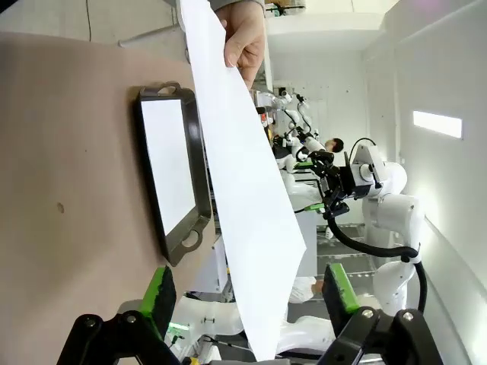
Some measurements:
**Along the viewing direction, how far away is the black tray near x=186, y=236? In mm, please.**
700mm.

